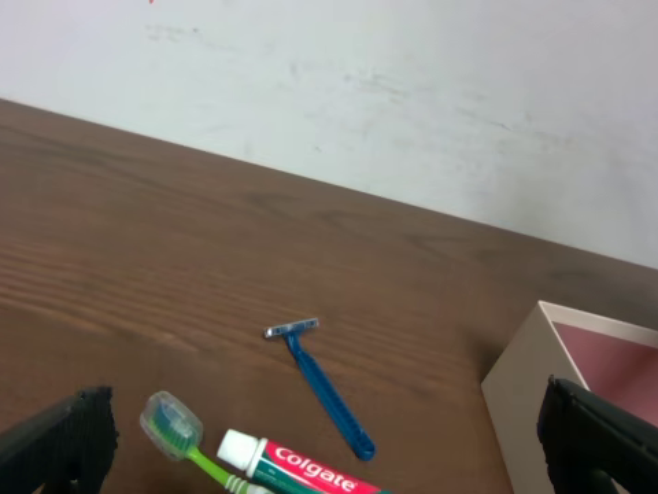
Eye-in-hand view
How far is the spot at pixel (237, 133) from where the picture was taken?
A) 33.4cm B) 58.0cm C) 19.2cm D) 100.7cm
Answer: B
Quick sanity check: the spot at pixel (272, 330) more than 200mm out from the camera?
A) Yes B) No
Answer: A
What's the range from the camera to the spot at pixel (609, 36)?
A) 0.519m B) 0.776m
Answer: A
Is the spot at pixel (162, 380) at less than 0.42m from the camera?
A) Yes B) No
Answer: A
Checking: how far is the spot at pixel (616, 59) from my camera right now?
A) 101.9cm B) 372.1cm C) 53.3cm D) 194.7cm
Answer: C
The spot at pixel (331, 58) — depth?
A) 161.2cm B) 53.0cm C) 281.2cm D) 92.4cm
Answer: B
